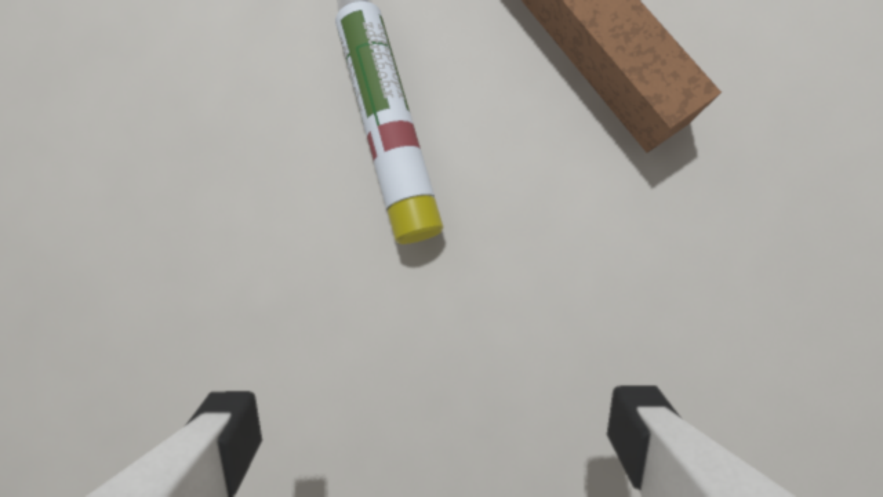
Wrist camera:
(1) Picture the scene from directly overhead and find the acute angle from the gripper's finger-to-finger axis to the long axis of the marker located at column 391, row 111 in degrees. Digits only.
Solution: 75
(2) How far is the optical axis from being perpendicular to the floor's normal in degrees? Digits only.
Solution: 79
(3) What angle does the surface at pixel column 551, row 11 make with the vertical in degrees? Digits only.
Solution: 0
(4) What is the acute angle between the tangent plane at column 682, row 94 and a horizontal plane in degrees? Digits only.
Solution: 0
